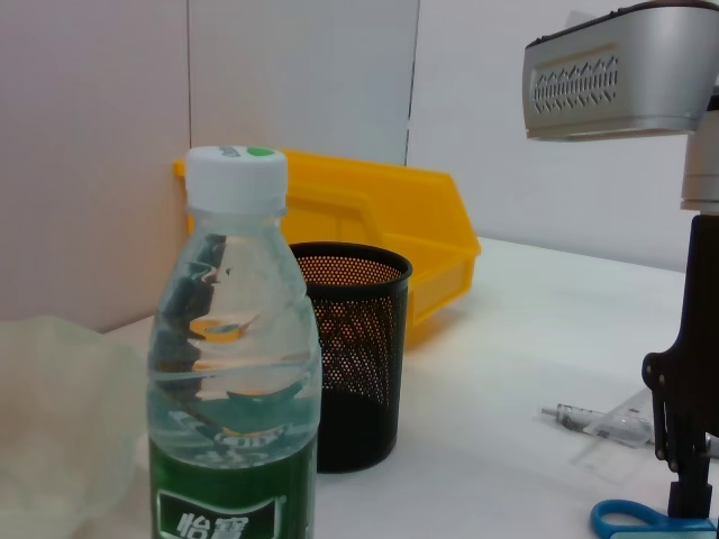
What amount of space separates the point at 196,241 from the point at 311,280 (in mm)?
191

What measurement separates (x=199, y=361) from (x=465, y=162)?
72.1 centimetres

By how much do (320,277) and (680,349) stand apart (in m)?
0.195

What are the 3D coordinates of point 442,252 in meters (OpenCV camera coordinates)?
(0.076, -0.017, 0.577)

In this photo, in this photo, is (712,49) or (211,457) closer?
(211,457)

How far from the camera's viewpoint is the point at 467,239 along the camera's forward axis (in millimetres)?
575

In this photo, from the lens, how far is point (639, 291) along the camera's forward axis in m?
0.700

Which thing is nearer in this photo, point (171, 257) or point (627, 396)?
point (627, 396)

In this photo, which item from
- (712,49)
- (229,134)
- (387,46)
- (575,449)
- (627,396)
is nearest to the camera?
(712,49)

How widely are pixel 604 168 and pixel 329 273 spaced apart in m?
0.521

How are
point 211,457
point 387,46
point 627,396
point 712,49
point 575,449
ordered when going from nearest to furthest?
point 211,457, point 712,49, point 575,449, point 627,396, point 387,46

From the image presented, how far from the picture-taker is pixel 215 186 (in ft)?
0.668

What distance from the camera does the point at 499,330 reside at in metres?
0.570

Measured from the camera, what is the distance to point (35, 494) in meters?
0.323

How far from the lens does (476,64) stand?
2.771 ft

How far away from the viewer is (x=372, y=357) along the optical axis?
0.351m

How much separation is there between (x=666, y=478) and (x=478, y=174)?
21.88 inches

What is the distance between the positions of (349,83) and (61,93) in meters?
0.371

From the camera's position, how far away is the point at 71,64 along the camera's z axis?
454 millimetres

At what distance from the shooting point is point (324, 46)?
2.300 ft

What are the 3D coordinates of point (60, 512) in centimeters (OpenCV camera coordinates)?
(-13.1, 10.8, 31.1)

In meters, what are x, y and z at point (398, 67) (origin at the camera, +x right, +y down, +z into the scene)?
(0.058, -0.253, 0.849)
